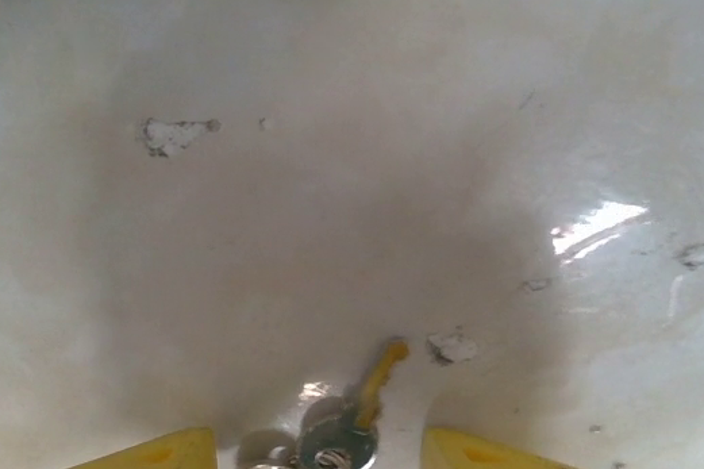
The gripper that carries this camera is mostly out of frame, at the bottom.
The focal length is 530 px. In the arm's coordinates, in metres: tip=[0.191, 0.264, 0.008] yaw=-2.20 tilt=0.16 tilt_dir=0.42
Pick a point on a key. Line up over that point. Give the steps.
Key: at (349, 430)
Where the gripper would land: (319, 451)
Offset right in the image ~ 0.006 m
Offset up in the image ~ 0.004 m
Image right, in the arm's axes = (cos(yaw), sin(yaw)) = (cos(-2.20), sin(-2.20)) = (-0.589, -0.808)
Image up, in the arm's axes = (-sin(yaw), cos(yaw)) = (0.808, -0.589)
Move = offset right * image right + offset up * image up = 0.006 * (-0.589, -0.808) + 0.004 * (0.808, -0.589) = (0.000, -0.007) m
New position = tip + move = (0.191, 0.264) + (0.000, -0.007) = (0.191, 0.257) m
Length of the move = sqrt(0.000**2 + (-0.007)**2) = 0.007 m
Lined up before the move (within 0.02 m)? 0.007 < 0.02, so yes
